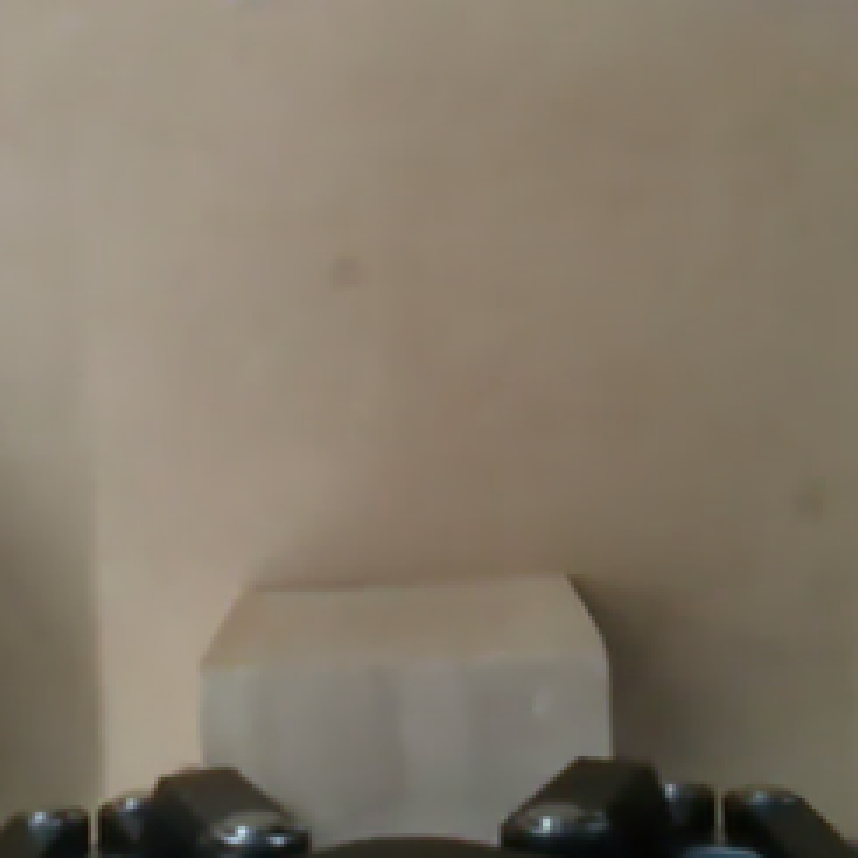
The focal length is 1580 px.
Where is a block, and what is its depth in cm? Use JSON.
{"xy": [400, 698], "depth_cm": 20.0}
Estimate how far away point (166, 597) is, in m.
0.287
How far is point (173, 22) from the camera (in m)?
0.284
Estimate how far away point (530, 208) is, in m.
0.285
